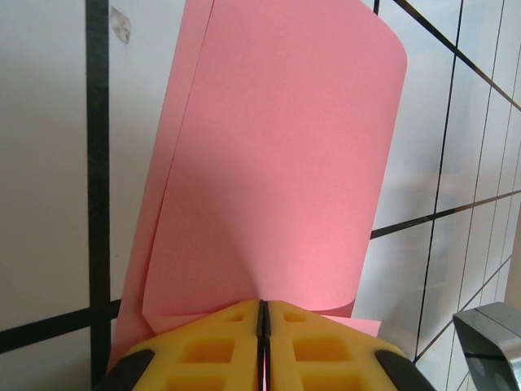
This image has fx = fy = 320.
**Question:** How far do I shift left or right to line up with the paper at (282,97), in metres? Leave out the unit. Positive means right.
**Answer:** 0.005

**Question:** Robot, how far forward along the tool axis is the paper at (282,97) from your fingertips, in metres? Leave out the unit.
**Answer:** 0.024

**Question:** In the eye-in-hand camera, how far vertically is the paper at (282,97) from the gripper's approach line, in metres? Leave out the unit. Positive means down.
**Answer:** -0.057

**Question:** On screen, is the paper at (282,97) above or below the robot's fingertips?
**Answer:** above

